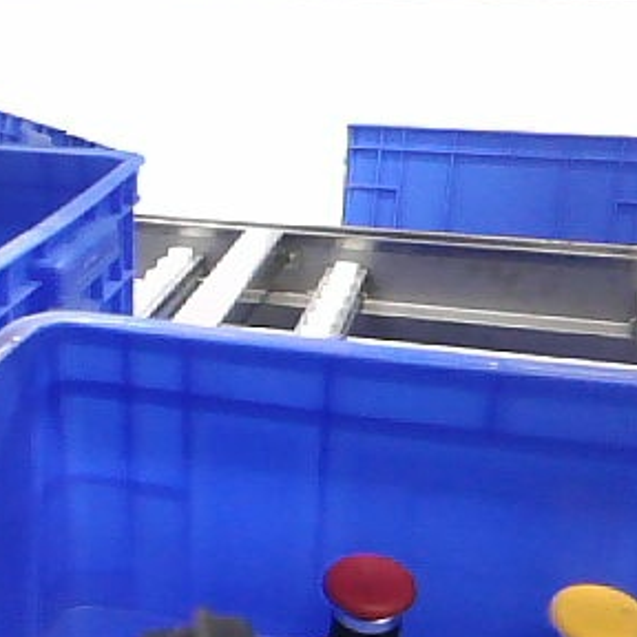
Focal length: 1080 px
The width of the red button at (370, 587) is 1.5 inches.
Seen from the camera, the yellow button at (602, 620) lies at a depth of 16.3 inches.
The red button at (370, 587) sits 17.1 inches from the camera.
